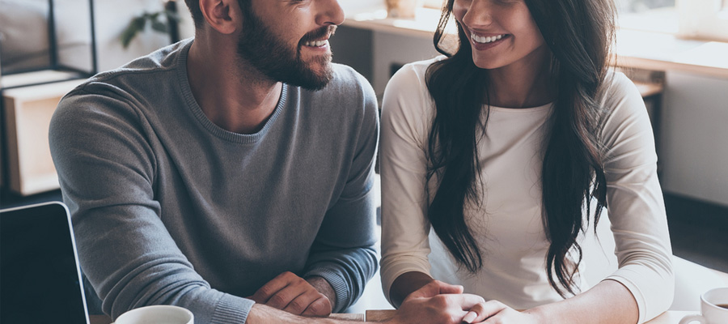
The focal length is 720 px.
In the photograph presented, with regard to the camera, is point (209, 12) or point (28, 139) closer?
point (209, 12)

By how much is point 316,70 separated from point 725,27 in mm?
2279

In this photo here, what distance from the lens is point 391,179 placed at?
4.38 feet

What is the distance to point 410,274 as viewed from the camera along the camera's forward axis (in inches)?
49.7

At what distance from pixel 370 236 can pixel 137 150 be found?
20.1 inches

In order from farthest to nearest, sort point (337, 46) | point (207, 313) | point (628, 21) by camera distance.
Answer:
point (337, 46)
point (628, 21)
point (207, 313)

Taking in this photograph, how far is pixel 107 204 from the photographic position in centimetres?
105

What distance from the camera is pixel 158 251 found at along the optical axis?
1.04 meters

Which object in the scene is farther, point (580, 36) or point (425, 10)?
point (425, 10)

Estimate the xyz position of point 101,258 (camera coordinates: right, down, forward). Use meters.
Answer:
(-0.38, 0.14, 1.04)

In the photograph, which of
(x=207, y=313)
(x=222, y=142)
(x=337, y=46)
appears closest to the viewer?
(x=207, y=313)

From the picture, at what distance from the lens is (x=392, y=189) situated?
1.33 metres

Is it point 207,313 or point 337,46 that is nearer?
point 207,313

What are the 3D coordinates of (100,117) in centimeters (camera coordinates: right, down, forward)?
(-41, -7, 111)

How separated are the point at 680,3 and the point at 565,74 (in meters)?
1.99

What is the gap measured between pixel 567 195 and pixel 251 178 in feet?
1.90

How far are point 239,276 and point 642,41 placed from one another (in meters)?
2.26

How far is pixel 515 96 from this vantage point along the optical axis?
142 centimetres

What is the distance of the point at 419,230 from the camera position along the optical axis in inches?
52.4

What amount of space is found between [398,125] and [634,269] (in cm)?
48

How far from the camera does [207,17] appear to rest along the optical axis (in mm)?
1229

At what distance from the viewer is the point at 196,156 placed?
1.20 m

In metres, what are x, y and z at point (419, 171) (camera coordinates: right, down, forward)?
(0.10, 0.02, 1.35)
